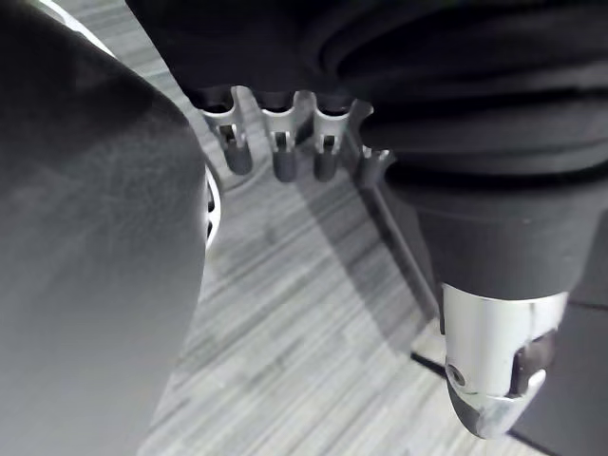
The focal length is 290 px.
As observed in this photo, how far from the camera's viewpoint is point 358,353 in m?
0.723

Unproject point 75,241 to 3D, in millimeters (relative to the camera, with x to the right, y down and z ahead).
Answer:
(-129, 3, 153)

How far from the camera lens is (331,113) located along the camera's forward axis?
142 mm

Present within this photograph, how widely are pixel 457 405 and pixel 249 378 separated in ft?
1.939

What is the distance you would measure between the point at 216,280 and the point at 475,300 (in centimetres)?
56.2

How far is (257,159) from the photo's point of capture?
61.5 centimetres

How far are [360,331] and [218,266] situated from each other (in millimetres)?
394

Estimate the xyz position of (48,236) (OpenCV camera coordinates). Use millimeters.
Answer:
(-133, 0, 142)

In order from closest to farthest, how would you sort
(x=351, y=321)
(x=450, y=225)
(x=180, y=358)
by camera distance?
(x=450, y=225)
(x=180, y=358)
(x=351, y=321)

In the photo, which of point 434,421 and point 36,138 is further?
point 434,421

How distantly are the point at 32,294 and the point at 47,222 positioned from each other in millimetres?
37

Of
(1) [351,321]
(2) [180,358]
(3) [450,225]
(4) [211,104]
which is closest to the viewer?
(3) [450,225]

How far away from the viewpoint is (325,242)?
68.4 centimetres

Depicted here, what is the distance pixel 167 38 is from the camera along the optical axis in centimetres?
8.1

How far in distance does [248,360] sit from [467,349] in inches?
23.60

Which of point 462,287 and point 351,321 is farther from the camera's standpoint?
point 351,321

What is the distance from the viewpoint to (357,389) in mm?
719

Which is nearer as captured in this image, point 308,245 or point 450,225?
point 450,225

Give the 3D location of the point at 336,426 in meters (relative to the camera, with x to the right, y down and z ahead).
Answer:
(0.058, 0.461, 0.690)

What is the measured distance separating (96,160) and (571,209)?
0.642ft

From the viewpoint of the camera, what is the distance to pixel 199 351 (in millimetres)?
568

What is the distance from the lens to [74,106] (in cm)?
13.9

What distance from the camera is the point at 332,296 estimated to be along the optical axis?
2.276ft
